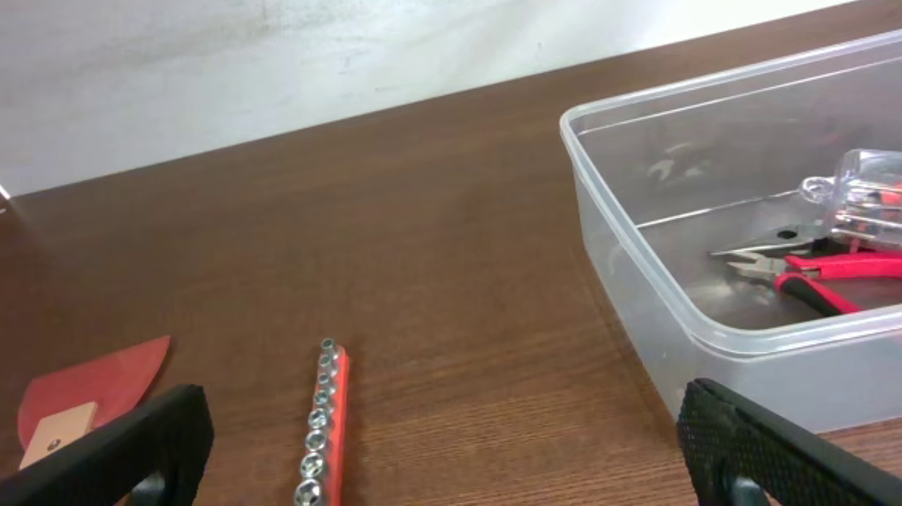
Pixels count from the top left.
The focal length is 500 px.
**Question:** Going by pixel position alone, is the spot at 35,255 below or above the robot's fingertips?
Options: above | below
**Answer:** above

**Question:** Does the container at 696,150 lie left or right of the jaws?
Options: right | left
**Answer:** right

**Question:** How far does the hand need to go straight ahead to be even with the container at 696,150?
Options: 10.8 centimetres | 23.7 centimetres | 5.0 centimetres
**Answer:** 23.7 centimetres

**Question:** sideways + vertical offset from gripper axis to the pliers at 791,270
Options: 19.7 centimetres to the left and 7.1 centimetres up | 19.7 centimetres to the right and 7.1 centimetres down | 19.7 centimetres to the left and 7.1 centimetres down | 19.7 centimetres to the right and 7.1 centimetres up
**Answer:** 19.7 centimetres to the right and 7.1 centimetres down

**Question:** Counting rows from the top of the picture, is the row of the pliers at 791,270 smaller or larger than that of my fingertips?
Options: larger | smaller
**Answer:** smaller

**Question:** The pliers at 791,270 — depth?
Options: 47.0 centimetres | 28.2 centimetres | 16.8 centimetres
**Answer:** 28.2 centimetres

